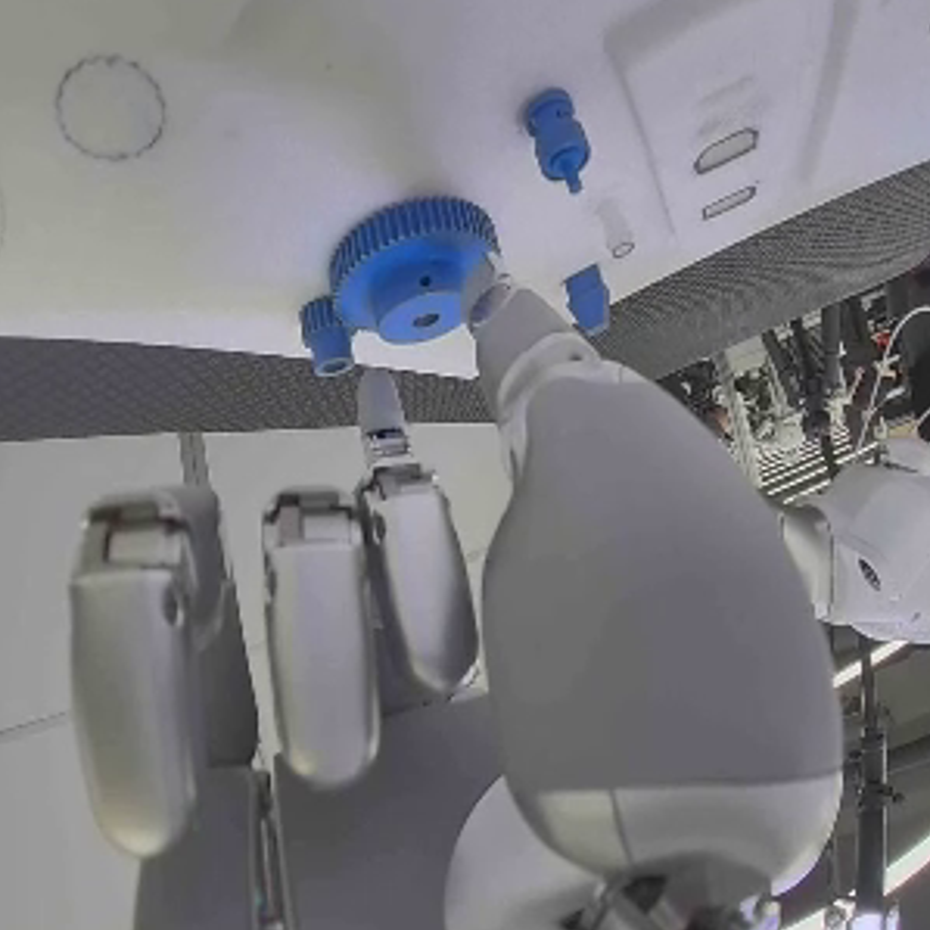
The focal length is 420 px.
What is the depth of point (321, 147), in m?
0.089
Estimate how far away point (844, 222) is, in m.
0.217
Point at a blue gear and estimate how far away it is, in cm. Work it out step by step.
Position in the image: (402, 272)
Edge pixels: (413, 200), (413, 340)
Span in pixels = 340 − 200 = 140 px
Real span ≈ 4.5 cm
Depth = focal length × real span ÷ span in pixels = 420 × 4.5 ÷ 140 = 13.5 cm
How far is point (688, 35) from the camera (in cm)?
7.5
